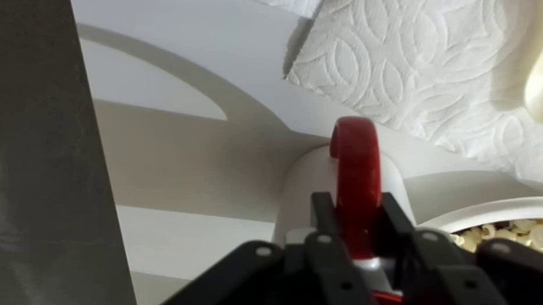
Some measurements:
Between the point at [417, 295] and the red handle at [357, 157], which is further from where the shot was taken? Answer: The red handle at [357, 157]
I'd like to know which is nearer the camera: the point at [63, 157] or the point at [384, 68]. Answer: The point at [384, 68]
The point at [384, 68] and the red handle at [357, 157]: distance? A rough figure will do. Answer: 7 centimetres
